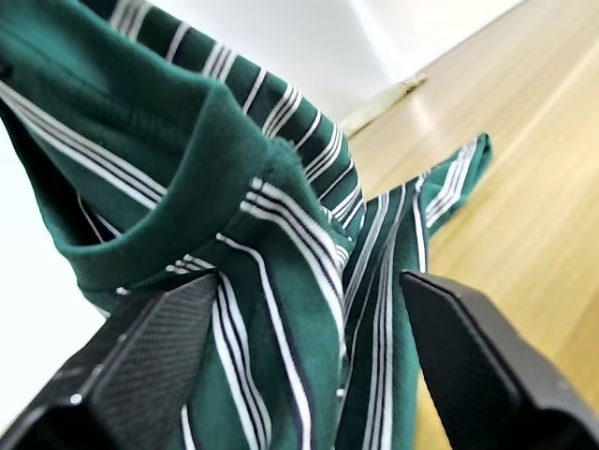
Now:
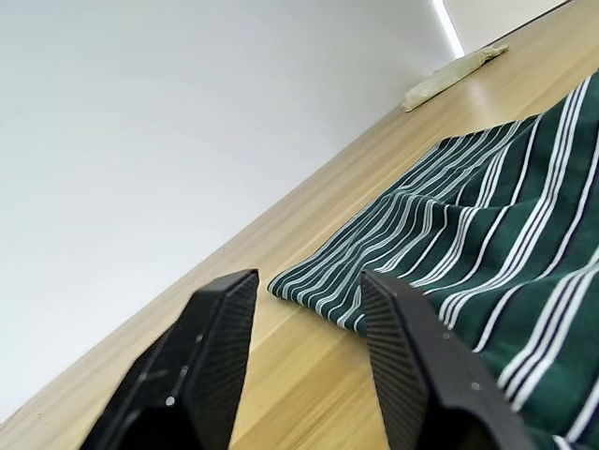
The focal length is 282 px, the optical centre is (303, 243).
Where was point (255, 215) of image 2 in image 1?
hidden
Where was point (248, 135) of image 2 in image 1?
hidden
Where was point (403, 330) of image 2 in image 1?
on the gripper
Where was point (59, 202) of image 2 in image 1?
out of view
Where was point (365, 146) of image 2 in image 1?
hidden
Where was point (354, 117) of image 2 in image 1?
hidden
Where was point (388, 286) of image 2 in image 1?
on the gripper
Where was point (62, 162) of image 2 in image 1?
out of view
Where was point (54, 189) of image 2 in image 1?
out of view
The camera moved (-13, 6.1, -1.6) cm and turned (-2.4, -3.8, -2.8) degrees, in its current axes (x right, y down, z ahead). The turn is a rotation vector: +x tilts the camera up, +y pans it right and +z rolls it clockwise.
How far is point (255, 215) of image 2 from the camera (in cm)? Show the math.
Same point in image 1: hidden, so can't triangulate
Depth by eye: about 69.3 cm
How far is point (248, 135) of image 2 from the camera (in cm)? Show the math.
Same point in image 1: hidden, so can't triangulate
Depth by eye: about 65.8 cm
